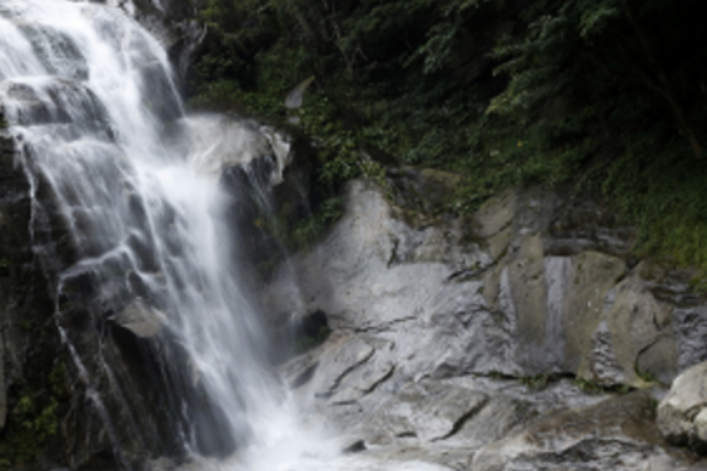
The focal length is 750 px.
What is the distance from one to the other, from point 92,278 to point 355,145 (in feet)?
20.2

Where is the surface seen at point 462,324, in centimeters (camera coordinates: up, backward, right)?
(-133, -1210, 161)

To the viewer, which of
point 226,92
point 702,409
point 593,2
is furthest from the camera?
point 226,92

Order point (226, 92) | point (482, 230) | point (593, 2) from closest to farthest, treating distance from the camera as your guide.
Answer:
point (593, 2)
point (482, 230)
point (226, 92)

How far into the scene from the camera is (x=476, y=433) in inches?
405

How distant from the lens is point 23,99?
11796 millimetres

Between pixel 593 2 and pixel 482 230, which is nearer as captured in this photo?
pixel 593 2

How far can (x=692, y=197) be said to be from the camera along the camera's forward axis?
11.6m

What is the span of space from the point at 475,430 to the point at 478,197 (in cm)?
458

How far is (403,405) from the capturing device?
36.5 ft

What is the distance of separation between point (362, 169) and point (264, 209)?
6.66 ft

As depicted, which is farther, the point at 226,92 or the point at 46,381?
the point at 226,92

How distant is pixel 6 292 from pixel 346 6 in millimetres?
10074

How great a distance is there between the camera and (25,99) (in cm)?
1182

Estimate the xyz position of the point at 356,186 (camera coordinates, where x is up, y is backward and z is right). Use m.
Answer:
(0.92, -14.10, 0.02)

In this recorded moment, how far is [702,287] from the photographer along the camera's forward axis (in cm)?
1064

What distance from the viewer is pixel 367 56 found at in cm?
1659

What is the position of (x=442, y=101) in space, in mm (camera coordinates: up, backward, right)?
(2784, -15787, 1761)

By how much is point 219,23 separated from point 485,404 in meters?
10.4

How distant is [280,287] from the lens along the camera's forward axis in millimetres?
13360

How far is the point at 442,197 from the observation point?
1397cm

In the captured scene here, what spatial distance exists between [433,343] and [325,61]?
287 inches

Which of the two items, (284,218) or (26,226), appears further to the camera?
(284,218)
